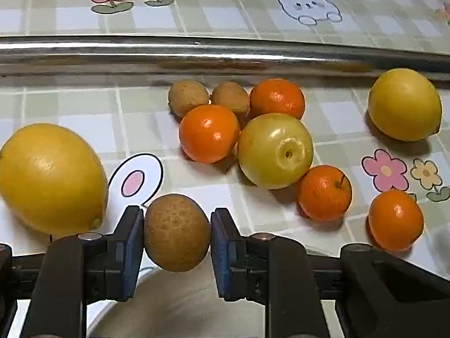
Query: Is it untrue that the long steel pole seen at (154,54) is not right of the round yellow citrus seen at (404,105)?
Result: No
Query: From the camera's view, which way should the large yellow lemon seen at (51,178) be slid if it is meant to get closer to the round yellow citrus seen at (404,105) sideways: left or right?
Result: Right
Query: If I'm facing the camera, should I look to my left or right of the yellow-green apple seen at (275,151) to find the small brown round fruit seen at (177,233)?
Result: Right
Query: If the camera turned away from the long steel pole seen at (154,54) by mistake, from which edge of the view would the long steel pole seen at (154,54) leave, left or right?
Result: Left
